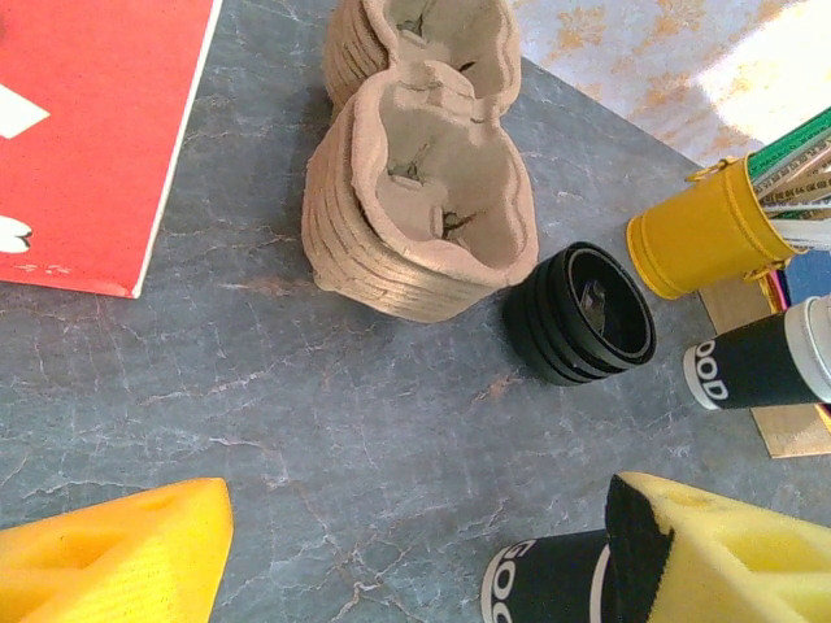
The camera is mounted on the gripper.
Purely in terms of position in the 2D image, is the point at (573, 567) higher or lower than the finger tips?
lower

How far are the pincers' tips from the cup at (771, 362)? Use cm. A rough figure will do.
about 43 centimetres

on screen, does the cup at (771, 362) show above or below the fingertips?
above

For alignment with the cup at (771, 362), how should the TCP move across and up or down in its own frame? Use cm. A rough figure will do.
right: 29 centimetres, down: 14 centimetres

